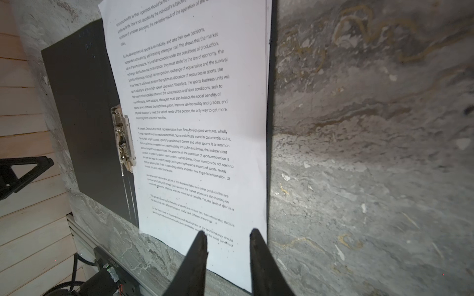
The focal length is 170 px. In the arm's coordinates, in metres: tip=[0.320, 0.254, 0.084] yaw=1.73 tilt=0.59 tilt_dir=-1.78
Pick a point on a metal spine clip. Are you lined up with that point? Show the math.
Metal spine clip: at (124, 138)
Where the gripper would land: (263, 187)
Gap right in the image ≈ -0.218 m
Gap up in the image ≈ 0.018 m
Image right, in the arm's axes = (cos(yaw), sin(yaw)) = (cos(1.73), sin(1.73)) = (-0.159, 0.987)
Image up, in the arm's axes = (-sin(yaw), cos(yaw)) = (-0.987, -0.159)
Move = gap right × image right + gap up × image up = -0.218 × (-0.159, 0.987) + 0.018 × (-0.987, -0.159) = (0.017, -0.218) m
New position = tip + move = (0.320, 0.254) + (0.017, -0.218) = (0.337, 0.036) m
Length of the move = √(0.017² + (-0.218)²) = 0.219 m
Lined up (within 0.02 m)? 0.219 ≥ 0.02, so no
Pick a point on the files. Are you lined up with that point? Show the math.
Files: at (192, 128)
Where the gripper would land: (263, 187)
Gap right in the image ≈ -0.081 m
Gap up in the image ≈ 0.043 m
Image right, in the arm's axes = (cos(yaw), sin(yaw)) = (cos(1.73), sin(1.73)) = (-0.159, 0.987)
Image up, in the arm's axes = (-sin(yaw), cos(yaw)) = (-0.987, -0.159)
Move = gap right × image right + gap up × image up = -0.081 × (-0.159, 0.987) + 0.043 × (-0.987, -0.159) = (-0.030, -0.087) m
New position = tip + move = (0.320, 0.254) + (-0.030, -0.087) = (0.290, 0.167) m
Length of the move = √((-0.030)² + (-0.087)²) = 0.092 m
Lined up (within 0.02 m)? 0.092 ≥ 0.02, so no
